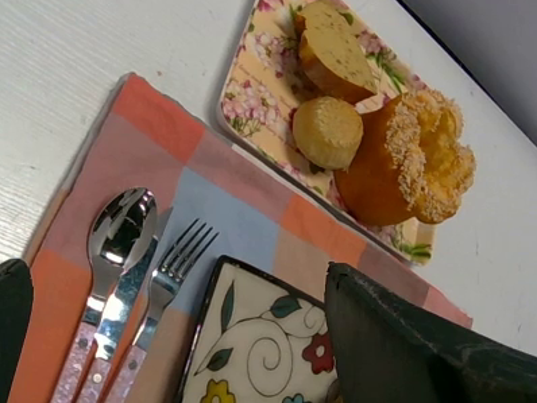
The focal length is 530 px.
**Depth estimate for the plate at x=266, y=86, please. Roughly is fine. Reply in plain English.**
The distance from the camera to the plate at x=266, y=86 is 47 cm.

**fingertips to the bread at x=327, y=124, forward component along the gripper's pointing direction only? Roughly is fine. Reply in plain English.**
The forward distance from the fingertips along the gripper's axis to the bread at x=327, y=124 is 27 cm.

**Is the bread at x=327, y=124 positioned to the left or right of the gripper in this frame? Reply in plain English.**
To grasp the bread at x=327, y=124, the jaws have to slide right.

**Sideways adjustment for the plate at x=266, y=86? Roughly is fine. Reply in plain English.**
With respect to the gripper tips, the lateral displacement of the plate at x=266, y=86 is 7 cm right.

